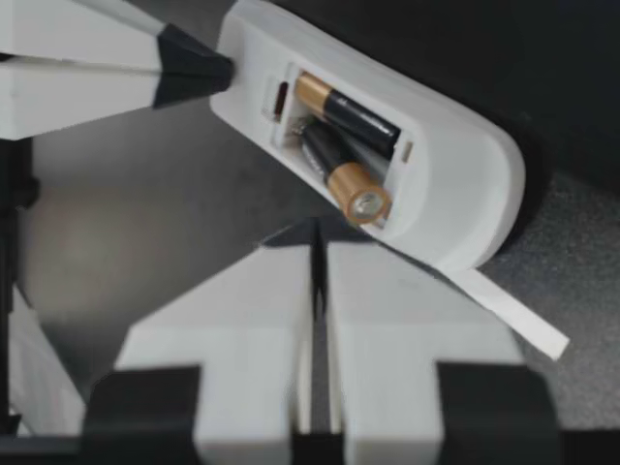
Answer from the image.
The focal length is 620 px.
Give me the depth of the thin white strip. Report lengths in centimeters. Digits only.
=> 19.0
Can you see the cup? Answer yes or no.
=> no
